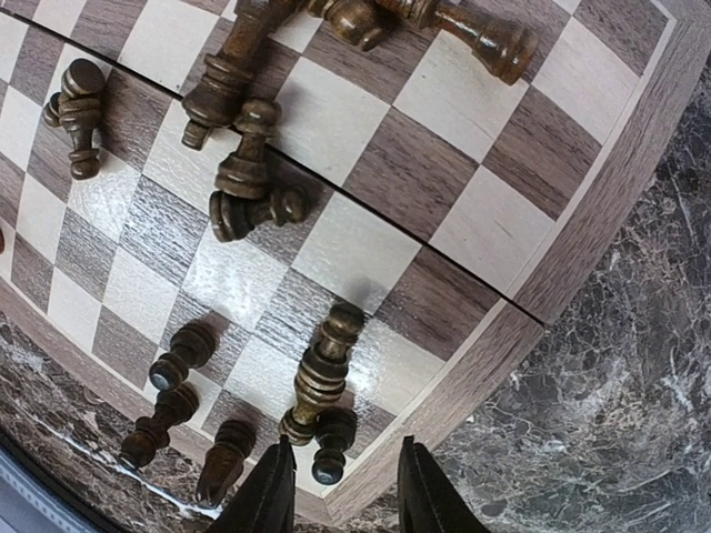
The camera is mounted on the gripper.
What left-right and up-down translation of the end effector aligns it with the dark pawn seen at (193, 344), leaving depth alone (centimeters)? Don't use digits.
Left: five centimetres and up: one centimetre
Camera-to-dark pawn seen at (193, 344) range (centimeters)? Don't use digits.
Twelve centimetres
